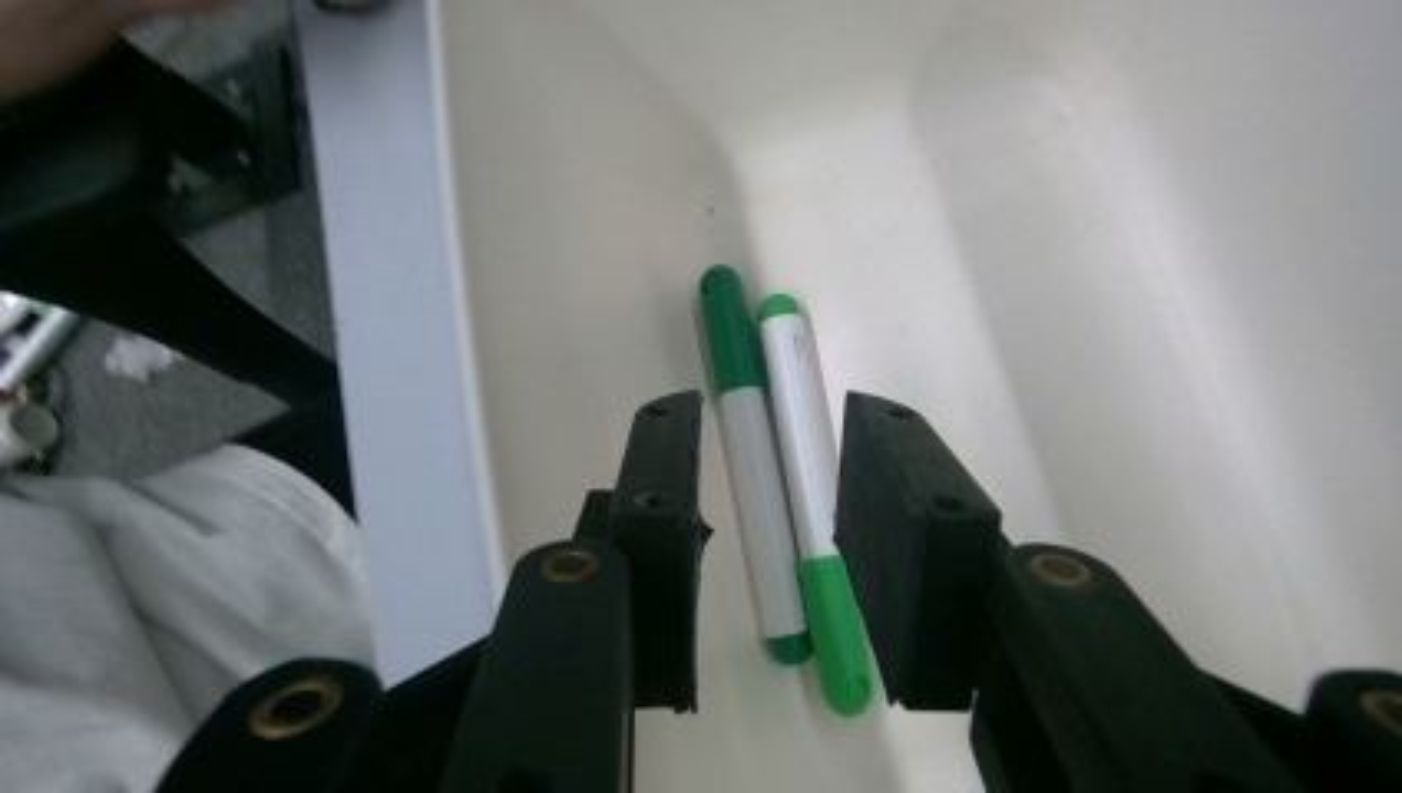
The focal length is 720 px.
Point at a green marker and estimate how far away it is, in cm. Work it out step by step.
Position in the image: (739, 368)
Edges: (718, 265), (788, 662)
Size in pixels = √((788 − 718)² + (662 − 265)²) = 403 px
Real size ≈ 13.3 cm
Depth = focal length × real size ÷ size in pixels = 720 × 13.3 ÷ 403 = 23.8 cm
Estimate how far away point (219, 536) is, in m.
0.369
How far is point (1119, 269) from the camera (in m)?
0.228
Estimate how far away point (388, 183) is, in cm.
31.6
